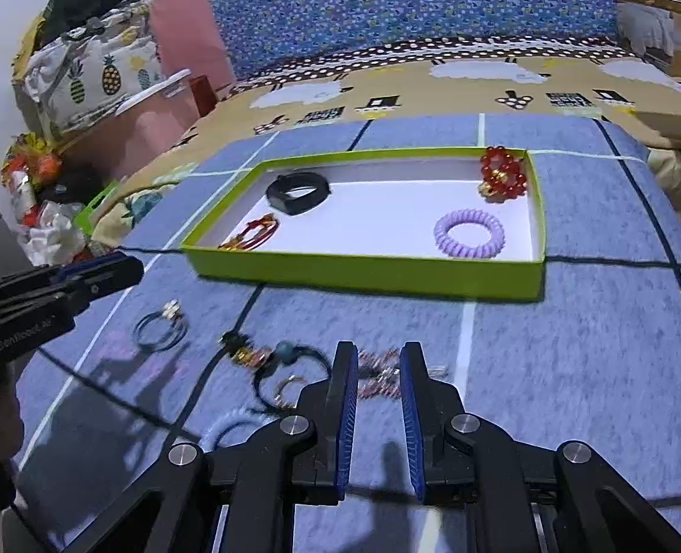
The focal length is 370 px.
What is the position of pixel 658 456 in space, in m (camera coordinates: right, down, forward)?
(0.150, 0.091, 0.109)

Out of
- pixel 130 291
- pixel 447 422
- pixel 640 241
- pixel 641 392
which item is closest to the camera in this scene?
pixel 447 422

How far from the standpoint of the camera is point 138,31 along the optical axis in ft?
2.934

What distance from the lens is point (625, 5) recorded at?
28.51 inches

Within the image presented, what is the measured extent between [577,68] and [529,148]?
0.779 meters

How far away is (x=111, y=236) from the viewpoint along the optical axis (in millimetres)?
819

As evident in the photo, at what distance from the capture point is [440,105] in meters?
0.680

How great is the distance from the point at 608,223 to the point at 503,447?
0.249 meters

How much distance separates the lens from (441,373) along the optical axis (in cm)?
18.8

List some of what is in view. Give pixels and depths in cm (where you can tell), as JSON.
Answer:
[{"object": "pink bead bracelet", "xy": [379, 375]}, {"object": "dark ring bracelet", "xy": [163, 327]}, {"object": "green-rimmed tray", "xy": [367, 274], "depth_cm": 23.3}]

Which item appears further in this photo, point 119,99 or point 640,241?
point 119,99

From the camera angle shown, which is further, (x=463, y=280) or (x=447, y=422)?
(x=463, y=280)

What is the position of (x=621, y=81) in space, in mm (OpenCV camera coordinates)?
(731, -516, 643)

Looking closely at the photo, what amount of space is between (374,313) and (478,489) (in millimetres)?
175

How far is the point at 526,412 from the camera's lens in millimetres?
156

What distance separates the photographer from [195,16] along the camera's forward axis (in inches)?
49.53

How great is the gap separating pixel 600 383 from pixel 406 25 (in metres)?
1.454

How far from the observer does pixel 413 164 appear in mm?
328
